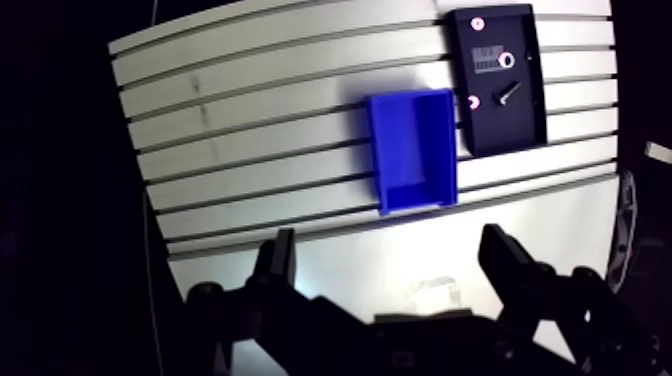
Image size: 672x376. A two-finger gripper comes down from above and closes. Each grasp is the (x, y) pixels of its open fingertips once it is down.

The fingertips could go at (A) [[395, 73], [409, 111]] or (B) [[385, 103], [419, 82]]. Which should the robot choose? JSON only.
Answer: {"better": "A", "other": "slips"}

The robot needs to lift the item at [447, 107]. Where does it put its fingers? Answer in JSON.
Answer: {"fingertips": [[425, 149], [462, 142]]}

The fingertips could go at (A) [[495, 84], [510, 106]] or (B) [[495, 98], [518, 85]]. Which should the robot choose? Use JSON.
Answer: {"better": "A", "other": "too_narrow"}

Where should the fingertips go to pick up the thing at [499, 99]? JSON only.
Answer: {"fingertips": [[500, 82], [513, 102]]}

